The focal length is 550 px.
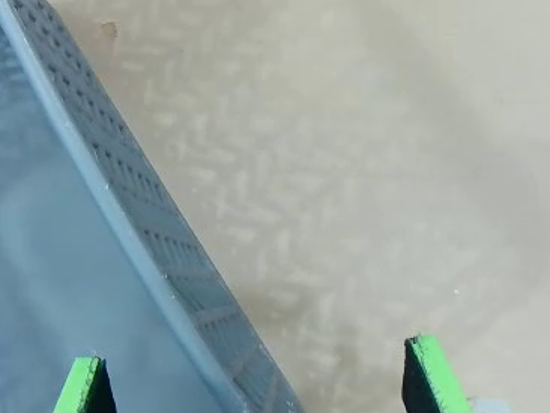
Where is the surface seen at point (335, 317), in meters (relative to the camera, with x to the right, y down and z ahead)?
(0.028, 0.051, 0.244)

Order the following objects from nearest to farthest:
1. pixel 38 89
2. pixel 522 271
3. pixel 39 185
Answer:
1. pixel 38 89
2. pixel 522 271
3. pixel 39 185

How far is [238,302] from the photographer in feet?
0.81

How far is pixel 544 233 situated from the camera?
9.42 inches

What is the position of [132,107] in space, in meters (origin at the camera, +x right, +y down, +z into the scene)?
(-0.071, -0.050, 0.265)

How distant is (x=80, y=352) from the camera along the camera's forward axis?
0.25m

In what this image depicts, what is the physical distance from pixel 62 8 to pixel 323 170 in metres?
0.17

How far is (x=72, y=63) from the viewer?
217 millimetres

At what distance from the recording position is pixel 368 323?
0.24m

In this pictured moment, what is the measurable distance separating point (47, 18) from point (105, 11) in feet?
0.18

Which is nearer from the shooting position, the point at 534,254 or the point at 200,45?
the point at 534,254

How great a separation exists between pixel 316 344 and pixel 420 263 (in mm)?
60

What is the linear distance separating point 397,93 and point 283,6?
0.07 meters

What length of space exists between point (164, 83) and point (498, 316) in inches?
7.81

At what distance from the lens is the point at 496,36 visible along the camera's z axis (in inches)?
9.95

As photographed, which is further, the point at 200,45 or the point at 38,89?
the point at 200,45

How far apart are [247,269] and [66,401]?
0.14 m

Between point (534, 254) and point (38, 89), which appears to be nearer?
point (38, 89)

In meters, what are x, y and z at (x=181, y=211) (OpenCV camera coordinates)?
(-0.045, 0.002, 0.256)

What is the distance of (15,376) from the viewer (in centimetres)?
24.9

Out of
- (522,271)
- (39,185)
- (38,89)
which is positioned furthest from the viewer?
(39,185)

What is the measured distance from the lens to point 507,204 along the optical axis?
0.796 feet

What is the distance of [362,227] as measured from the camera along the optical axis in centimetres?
24.8
